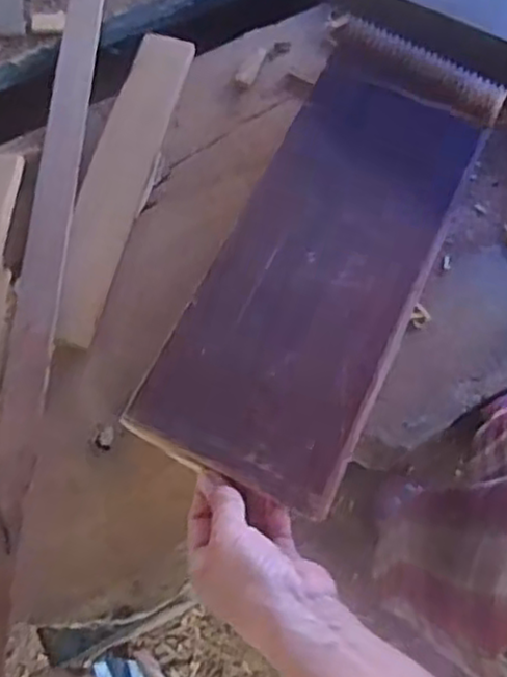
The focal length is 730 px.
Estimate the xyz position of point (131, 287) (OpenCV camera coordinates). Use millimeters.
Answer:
(-106, -46, 640)

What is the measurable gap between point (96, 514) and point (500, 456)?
60.8cm

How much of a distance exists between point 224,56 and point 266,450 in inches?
16.41

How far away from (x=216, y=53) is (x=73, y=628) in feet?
1.708

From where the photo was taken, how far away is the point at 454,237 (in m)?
0.644

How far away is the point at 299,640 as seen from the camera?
38.7 centimetres

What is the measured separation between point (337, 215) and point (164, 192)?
0.195m

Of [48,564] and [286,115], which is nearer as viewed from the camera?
[48,564]

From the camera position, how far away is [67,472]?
58.7cm

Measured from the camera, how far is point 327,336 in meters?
0.505

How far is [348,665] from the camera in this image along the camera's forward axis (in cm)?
38.1

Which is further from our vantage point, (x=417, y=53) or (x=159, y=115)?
(x=159, y=115)

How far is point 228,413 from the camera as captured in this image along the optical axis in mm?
485

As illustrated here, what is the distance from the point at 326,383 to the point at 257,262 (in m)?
0.101

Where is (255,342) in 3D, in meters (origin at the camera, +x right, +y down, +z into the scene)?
(0.001, 0.002, 0.503)

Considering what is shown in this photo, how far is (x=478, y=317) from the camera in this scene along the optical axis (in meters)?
0.616

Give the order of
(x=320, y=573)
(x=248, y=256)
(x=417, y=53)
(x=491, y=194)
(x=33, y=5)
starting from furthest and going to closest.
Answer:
(x=33, y=5)
(x=491, y=194)
(x=417, y=53)
(x=248, y=256)
(x=320, y=573)

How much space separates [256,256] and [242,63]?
26.7cm

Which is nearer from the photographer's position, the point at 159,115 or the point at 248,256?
the point at 248,256

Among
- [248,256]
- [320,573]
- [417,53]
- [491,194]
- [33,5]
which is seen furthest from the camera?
[33,5]

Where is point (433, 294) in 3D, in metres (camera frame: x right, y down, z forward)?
(0.155, -0.038, 0.624)

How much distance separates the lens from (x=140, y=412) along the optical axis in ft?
1.597

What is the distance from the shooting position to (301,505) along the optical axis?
0.463 meters
